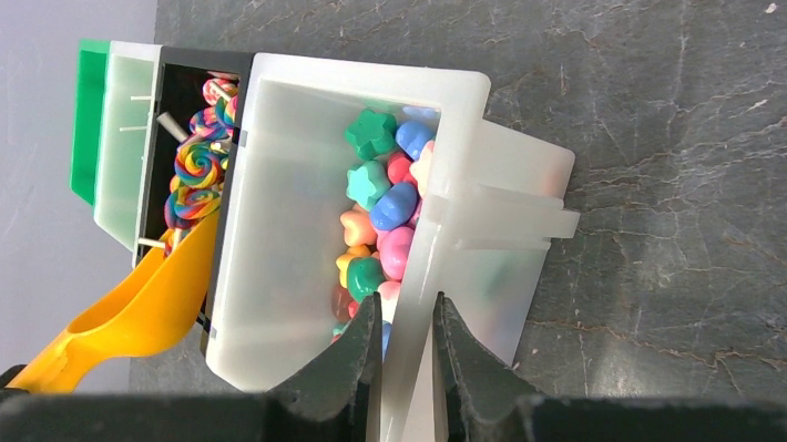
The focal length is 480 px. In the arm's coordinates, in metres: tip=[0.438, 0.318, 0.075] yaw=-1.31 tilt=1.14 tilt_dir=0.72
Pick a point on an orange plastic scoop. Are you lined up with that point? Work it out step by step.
Orange plastic scoop: at (139, 320)
Going straight down, the gripper lands at: (514, 301)
Gap right in the picture ≈ -0.168 m
Gap up in the picture ≈ -0.011 m
Picture right, in the arm's axes = (cos(yaw), sin(yaw)) = (cos(-1.31), sin(-1.31)) = (0.258, -0.966)
Picture up, in the arm's axes = (-sin(yaw), cos(yaw)) = (0.966, 0.258)
Move = gap right · picture right + gap up · picture up = -0.168 · (0.258, -0.966) + (-0.011) · (0.966, 0.258) = (-0.054, 0.159) m
New position = tip + move = (0.438, 0.318) + (-0.054, 0.159) = (0.384, 0.477) m
Distance to move = √((-0.054)² + 0.159²) = 0.168 m
Lined up (within 0.02 m)? 0.168 ≥ 0.02, so no
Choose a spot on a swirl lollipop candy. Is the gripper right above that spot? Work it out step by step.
Swirl lollipop candy: at (197, 165)
Going straight down, the gripper lands at: (514, 301)
Gap right in the picture ≈ -0.163 m
Gap up in the picture ≈ 0.072 m
Picture right, in the arm's axes = (cos(yaw), sin(yaw)) = (cos(-1.31), sin(-1.31)) = (0.258, -0.966)
Picture up, in the arm's axes = (-sin(yaw), cos(yaw)) = (0.966, 0.258)
Move = gap right · picture right + gap up · picture up = -0.163 · (0.258, -0.966) + 0.072 · (0.966, 0.258) = (0.027, 0.176) m
New position = tip + move = (0.438, 0.318) + (0.027, 0.176) = (0.465, 0.494) m
Distance to move = √(0.027² + 0.176²) = 0.178 m
Lined up (within 0.02 m)? 0.178 ≥ 0.02, so no
